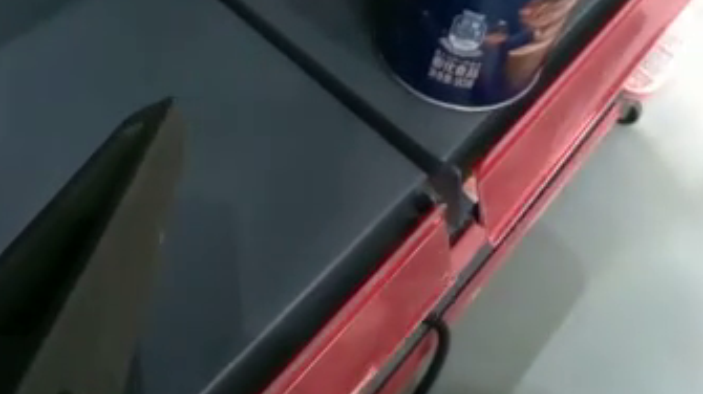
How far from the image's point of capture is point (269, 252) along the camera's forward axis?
221 millimetres

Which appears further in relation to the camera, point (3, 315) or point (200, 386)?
point (200, 386)

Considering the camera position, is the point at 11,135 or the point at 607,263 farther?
the point at 607,263

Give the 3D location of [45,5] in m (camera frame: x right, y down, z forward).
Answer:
(-0.109, -0.069, 0.252)

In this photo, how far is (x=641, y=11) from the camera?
0.301 meters

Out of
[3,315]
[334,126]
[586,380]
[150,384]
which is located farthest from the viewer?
[586,380]

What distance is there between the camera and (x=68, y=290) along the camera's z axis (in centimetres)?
8.7

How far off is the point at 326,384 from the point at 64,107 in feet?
0.409

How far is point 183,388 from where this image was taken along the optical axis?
200mm

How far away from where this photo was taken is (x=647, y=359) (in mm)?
1296

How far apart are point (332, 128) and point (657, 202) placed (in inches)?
54.49

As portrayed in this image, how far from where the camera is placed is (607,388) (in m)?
1.258

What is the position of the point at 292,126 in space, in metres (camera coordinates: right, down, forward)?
(-0.020, -0.024, 0.242)

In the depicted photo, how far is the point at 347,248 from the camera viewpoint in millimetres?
224

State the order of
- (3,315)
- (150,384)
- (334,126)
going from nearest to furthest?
(3,315), (150,384), (334,126)

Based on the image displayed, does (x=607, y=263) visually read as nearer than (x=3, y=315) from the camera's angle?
No

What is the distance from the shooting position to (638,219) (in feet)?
4.688

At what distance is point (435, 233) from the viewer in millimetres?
239

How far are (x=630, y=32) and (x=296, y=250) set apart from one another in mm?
187

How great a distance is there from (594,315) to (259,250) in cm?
122.0

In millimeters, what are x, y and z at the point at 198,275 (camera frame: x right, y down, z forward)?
(-45, 24, 215)

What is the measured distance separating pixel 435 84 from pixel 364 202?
5.0cm

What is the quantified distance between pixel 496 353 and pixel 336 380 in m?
1.078
